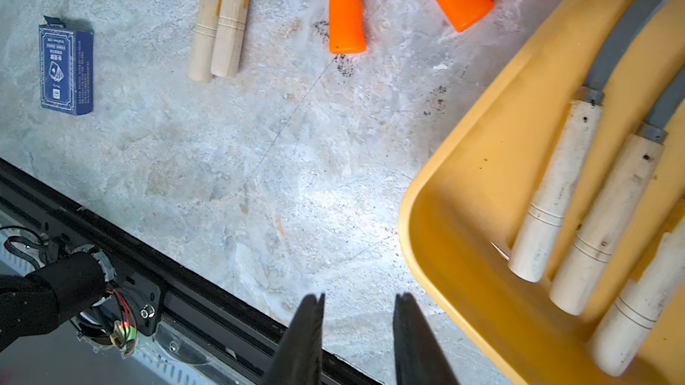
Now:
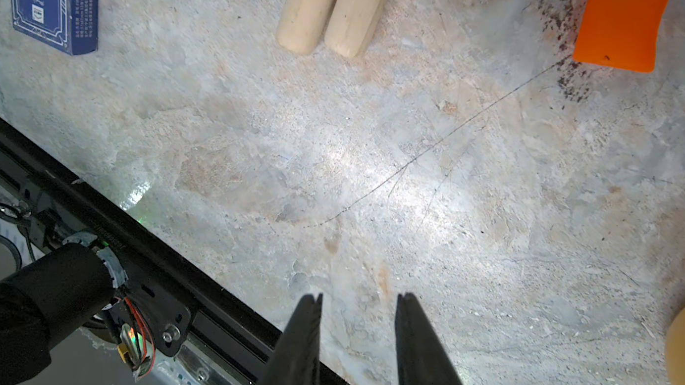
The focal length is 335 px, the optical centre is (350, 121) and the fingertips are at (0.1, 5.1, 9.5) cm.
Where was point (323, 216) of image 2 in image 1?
[236, 188]
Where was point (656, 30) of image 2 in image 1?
[364, 28]
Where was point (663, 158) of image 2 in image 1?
[398, 97]
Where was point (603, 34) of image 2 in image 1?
[337, 35]
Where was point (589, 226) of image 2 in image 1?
[377, 149]
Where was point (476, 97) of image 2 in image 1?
[301, 87]
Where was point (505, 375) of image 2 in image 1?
[365, 274]
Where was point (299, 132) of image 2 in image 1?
[214, 134]
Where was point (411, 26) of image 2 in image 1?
[261, 55]
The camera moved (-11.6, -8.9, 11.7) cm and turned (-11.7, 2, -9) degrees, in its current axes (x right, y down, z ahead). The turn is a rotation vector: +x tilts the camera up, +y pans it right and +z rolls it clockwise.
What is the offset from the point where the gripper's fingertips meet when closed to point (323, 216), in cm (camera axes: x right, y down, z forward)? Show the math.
Match in image 1: (236, 188)
Lens distortion: small
Corrected for the turn = (236, 188) rotated by (11.7, -2, 9) degrees = (221, 100)
Disparity in y = 100 - 216 = -116 px
Pixels from centre = 100 - 121 = -21 px
Depth = (focal length * move down - pixels from centre * move ahead) / disparity = (335 * (-8.9) - (-21) * 11.7) / (-116) = (-2981.5 - (-245.7)) / (-116) = -2735.8 / (-116) = 23.6 cm
Right of the camera ≈ -1.9 cm
Down from the camera ≈ 6.2 cm
Offset = (right, down, depth) - fingertips = (-1.9, 6.2, 23.6) - (0.1, 5.1, 9.5) = (-2.0, 1.1, 14.1) cm
Would the fingertips close on that exact spot? no
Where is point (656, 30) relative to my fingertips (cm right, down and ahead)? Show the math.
Match in image 1: (364, 28)
Lens distortion: small
Corrected for the turn = (364, 28) rotated by (11.7, -2, 9) degrees = (374, -48)
Disparity in x = 374 - 656 = -282 px
Pixels from centre = 374 - 350 = 24 px
Depth = (focal length * move right - pixels from centre * move ahead) / disparity = (335 * (-11.6) - 24 * 11.7) / (-282) = (-3886 - 280.8) / (-282) = -4166.8 / (-282) = 14.8 cm
Right of the camera ≈ 13.6 cm
Down from the camera ≈ -3.8 cm
Offset = (right, down, depth) - fingertips = (13.6, -3.8, 14.8) - (0.1, 5.1, 9.5) = (13.5, -8.9, 5.3) cm
Would the fingertips close on that exact spot? no
